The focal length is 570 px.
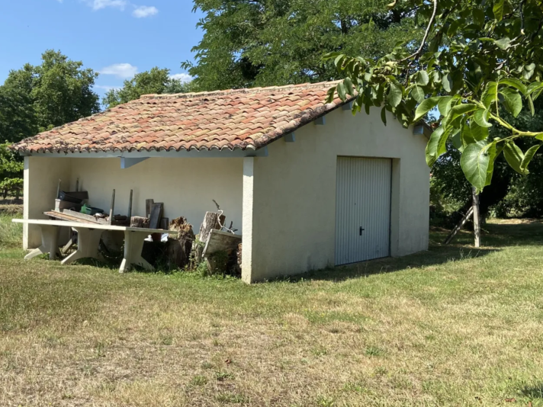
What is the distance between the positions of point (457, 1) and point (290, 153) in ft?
20.3

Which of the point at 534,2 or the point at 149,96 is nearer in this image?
the point at 534,2

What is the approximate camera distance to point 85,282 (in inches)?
364

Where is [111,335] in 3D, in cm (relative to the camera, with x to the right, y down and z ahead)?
(-176, 145, 624)

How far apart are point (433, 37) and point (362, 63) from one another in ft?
2.15

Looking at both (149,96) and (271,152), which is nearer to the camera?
(271,152)

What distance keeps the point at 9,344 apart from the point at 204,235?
4.92 m

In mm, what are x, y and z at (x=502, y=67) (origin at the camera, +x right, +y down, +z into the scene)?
(1701, -1011, 4328)

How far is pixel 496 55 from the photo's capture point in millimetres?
4145

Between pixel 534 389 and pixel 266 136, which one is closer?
pixel 534 389

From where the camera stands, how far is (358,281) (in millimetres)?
10002

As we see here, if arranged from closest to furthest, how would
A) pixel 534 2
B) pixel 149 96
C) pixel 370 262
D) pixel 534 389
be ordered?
pixel 534 2
pixel 534 389
pixel 370 262
pixel 149 96

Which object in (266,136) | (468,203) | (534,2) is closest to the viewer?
(534,2)

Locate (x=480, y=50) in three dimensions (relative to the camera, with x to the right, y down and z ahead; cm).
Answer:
(147, -109, 413)

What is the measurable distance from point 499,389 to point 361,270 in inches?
252

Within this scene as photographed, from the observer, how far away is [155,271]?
10717mm

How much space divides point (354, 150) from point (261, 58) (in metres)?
8.59

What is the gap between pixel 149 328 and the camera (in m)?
6.63

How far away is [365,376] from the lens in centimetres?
525

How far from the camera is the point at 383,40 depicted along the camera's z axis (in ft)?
55.4

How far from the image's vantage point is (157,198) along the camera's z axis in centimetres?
1208

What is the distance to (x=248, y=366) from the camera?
214 inches

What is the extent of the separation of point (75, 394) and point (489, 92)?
3.82 meters
